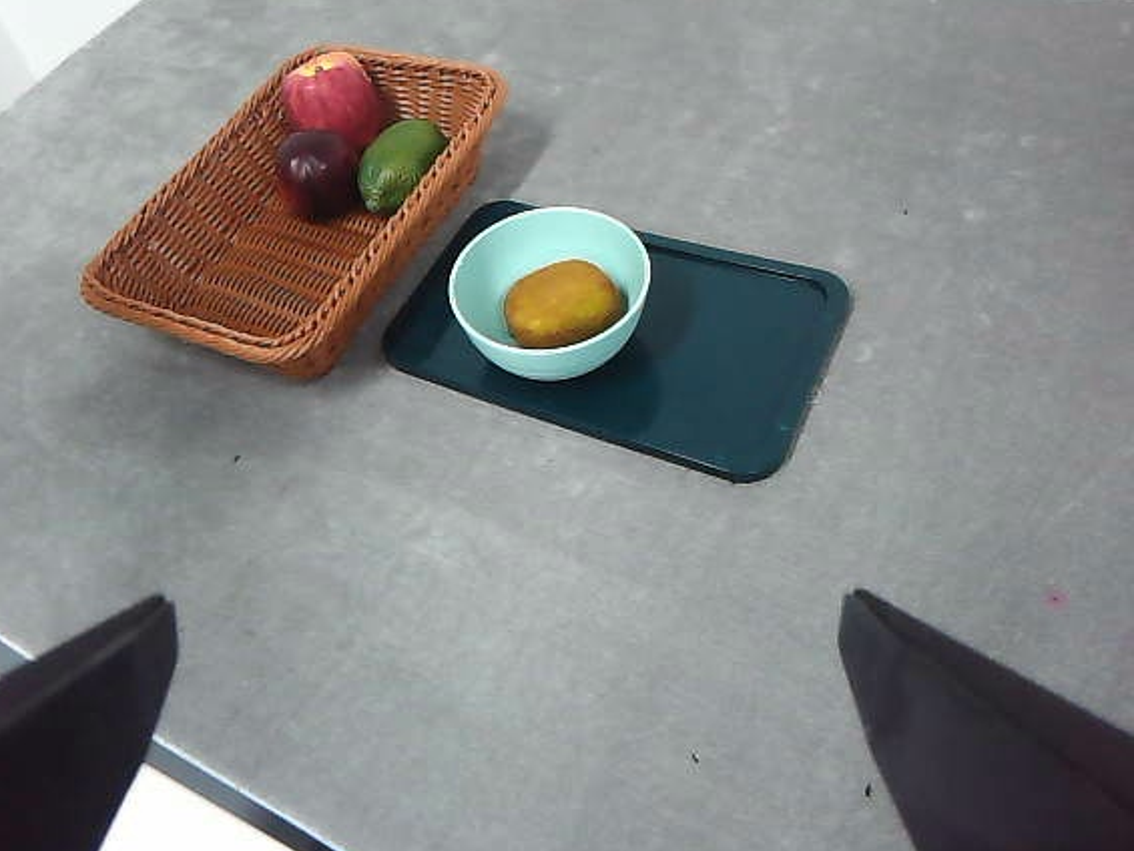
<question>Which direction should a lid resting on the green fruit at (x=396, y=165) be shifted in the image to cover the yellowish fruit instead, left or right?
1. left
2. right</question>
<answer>2</answer>
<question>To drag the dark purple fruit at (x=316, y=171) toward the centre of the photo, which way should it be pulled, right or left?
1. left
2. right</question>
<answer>2</answer>
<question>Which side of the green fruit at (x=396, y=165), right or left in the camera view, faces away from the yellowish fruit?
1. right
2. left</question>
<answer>2</answer>
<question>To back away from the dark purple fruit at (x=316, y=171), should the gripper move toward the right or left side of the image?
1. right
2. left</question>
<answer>1</answer>
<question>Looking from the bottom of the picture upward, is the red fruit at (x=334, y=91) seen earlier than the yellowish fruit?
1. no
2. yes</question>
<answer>1</answer>
